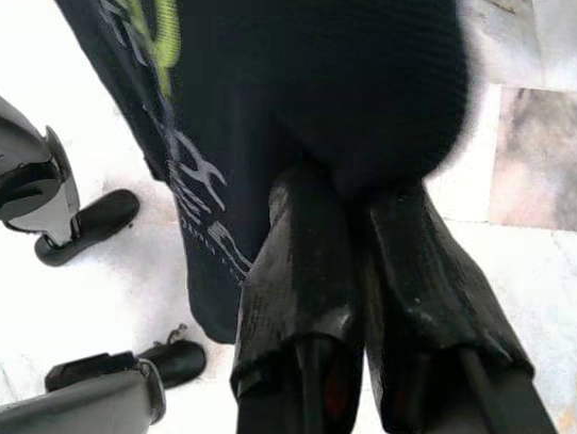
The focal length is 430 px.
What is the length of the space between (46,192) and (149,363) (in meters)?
0.211

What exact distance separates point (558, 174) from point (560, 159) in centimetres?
3.4

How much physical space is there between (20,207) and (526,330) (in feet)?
2.663

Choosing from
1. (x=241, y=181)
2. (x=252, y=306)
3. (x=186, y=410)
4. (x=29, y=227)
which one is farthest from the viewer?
(x=186, y=410)

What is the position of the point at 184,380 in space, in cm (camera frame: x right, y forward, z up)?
(-16.7, 69.7, -26.1)

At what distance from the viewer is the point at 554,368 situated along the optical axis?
768 mm

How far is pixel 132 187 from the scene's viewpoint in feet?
2.575

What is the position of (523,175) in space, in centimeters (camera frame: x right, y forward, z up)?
(47.0, 85.5, 8.4)

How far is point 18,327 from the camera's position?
0.719m

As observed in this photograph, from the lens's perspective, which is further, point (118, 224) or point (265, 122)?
point (118, 224)

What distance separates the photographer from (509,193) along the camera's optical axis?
2.764ft

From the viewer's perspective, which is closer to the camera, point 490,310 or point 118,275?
point 490,310

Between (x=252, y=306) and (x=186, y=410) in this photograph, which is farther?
(x=186, y=410)

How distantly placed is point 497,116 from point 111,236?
2.620 ft

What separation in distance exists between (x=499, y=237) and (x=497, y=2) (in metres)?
0.553

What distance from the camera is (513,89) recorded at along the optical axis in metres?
0.904

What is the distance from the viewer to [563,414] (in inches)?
29.57

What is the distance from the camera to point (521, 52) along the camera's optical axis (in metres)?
0.929

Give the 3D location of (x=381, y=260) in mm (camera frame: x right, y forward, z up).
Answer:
(14, 63, -6)

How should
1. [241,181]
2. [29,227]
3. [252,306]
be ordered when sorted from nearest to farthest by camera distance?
[252,306] → [241,181] → [29,227]

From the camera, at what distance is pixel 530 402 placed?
0.069 meters

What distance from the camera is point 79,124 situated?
81.1 cm

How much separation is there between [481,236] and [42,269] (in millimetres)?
800
